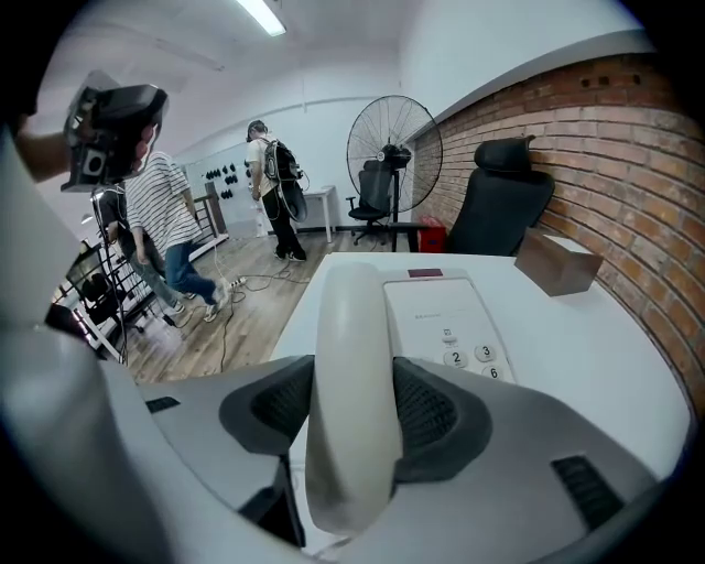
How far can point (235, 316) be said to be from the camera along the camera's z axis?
1.275m

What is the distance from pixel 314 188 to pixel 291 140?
898mm

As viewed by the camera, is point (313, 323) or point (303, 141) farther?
point (303, 141)

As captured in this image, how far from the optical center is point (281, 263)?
202.1cm

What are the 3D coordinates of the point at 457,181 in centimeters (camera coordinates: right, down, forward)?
(79.5, -75.9, 106.6)

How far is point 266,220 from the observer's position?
2.989m

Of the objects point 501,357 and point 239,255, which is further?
point 239,255

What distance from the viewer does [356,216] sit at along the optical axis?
85.85 inches

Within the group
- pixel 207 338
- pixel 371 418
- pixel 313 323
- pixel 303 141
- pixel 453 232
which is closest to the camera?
pixel 371 418

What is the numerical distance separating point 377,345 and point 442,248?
1489mm

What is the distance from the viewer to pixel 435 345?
0.125 m

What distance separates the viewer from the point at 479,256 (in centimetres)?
36.4

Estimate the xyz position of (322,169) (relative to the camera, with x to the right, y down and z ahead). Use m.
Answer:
(-0.521, -1.761, 2.369)

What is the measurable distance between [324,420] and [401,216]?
2.815 meters

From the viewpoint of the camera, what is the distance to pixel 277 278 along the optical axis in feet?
5.741

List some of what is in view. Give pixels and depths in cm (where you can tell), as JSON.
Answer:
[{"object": "black office chair", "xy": [502, 197], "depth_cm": 52.7}, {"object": "handset", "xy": [350, 320], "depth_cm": 10.4}, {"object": "standing fan", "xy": [391, 138]}]

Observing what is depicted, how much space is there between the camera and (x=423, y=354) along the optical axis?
0.121 m

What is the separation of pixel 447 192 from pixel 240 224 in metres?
3.762
